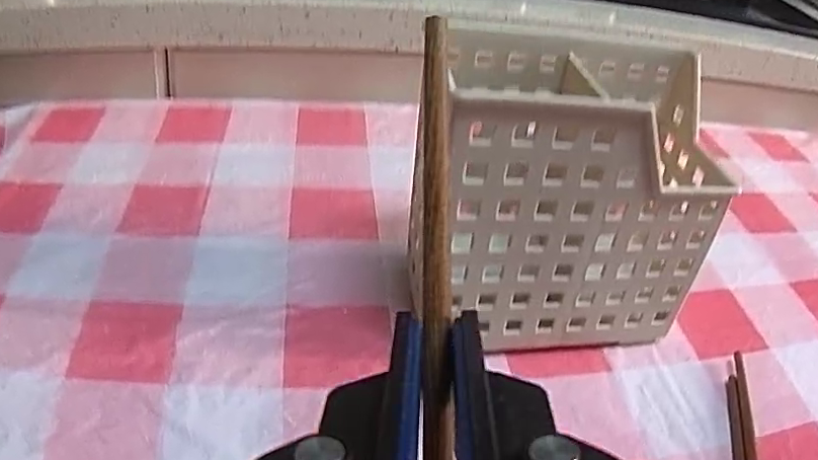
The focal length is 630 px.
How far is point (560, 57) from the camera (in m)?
0.31
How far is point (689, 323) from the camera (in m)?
0.35
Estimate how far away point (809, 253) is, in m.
0.43
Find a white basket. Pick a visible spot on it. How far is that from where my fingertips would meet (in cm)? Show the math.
Where the fingertips would meet: at (437, 343), depth ≈ 13.1 cm
White basket: at (589, 201), depth ≈ 26.9 cm
Forward = object depth − fingertip depth = 26.9 − 13.1 = 13.8 cm
Right of the fingertips ≈ 6.6 cm
Down from the fingertips ≈ -2.6 cm
Distance = √(forward² + right² + down²) = √(13.8² + 6.6² + (-2.6)²) = 15.5 cm
